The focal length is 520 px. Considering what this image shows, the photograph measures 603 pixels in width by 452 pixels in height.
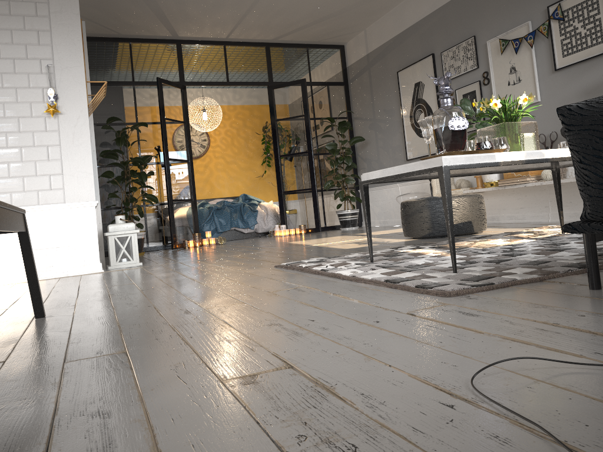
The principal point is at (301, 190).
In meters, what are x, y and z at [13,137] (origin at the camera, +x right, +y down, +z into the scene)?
(-2.30, -0.42, 4.16)

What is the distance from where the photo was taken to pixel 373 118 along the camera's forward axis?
7.90 metres

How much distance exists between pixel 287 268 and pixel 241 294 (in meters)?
0.85

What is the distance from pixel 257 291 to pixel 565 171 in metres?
3.56

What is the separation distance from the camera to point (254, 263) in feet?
12.3

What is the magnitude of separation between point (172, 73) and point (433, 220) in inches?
186

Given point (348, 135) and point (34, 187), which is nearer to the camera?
point (34, 187)

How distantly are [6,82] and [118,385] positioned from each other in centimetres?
385

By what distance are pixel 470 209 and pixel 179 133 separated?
14.4ft

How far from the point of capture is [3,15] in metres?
4.20

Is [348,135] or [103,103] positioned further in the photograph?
[348,135]

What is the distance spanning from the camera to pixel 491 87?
5.59 m

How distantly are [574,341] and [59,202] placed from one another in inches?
160

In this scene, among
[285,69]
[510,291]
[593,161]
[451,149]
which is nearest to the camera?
[593,161]

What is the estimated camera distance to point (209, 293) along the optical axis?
2.40m

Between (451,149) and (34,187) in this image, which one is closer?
(451,149)

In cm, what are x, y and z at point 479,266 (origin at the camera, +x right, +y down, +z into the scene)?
(78, 33, 228)

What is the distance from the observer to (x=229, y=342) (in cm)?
142

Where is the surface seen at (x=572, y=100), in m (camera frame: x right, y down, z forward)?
(2.44, -0.81, 4.69)

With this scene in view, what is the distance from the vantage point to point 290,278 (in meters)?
2.63

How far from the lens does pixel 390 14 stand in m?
7.27

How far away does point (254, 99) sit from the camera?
1074 cm

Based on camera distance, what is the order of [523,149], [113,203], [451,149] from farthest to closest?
[113,203]
[523,149]
[451,149]
